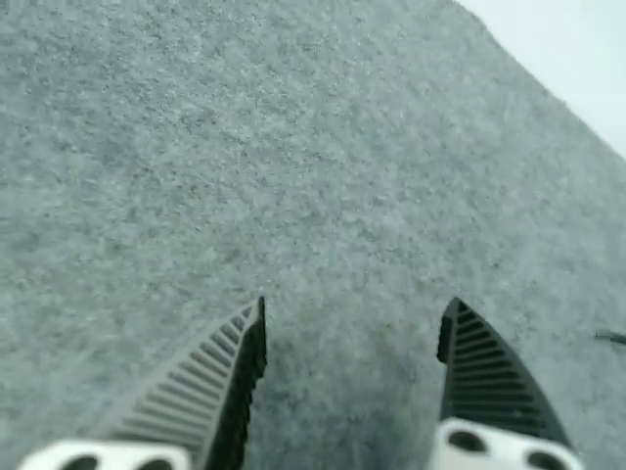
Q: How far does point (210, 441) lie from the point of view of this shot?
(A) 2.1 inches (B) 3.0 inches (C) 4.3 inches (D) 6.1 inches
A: (B)
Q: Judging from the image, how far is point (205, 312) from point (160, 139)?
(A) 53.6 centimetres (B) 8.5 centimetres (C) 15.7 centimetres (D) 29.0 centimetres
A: (B)
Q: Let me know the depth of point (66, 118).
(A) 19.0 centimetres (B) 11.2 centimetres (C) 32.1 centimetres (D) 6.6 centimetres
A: (A)
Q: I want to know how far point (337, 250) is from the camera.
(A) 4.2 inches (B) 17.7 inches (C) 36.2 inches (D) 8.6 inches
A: (D)
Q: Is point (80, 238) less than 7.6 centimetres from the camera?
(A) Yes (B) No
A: (B)
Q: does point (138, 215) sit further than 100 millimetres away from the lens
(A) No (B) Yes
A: (B)
